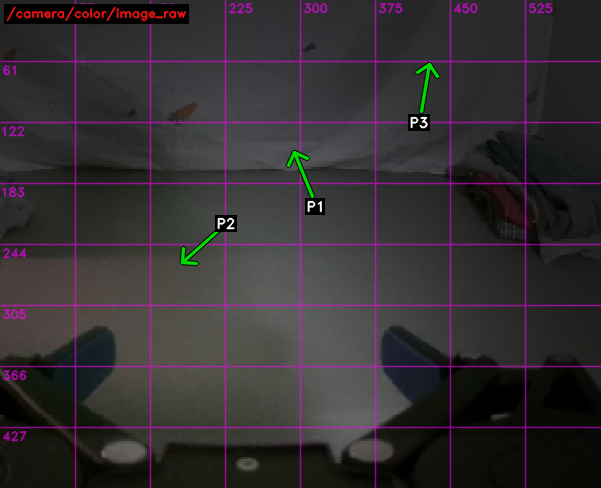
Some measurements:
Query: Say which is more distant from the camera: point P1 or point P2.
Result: point P1
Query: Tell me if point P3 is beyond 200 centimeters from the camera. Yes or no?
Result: no
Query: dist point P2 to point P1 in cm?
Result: about 41.8 centimeters
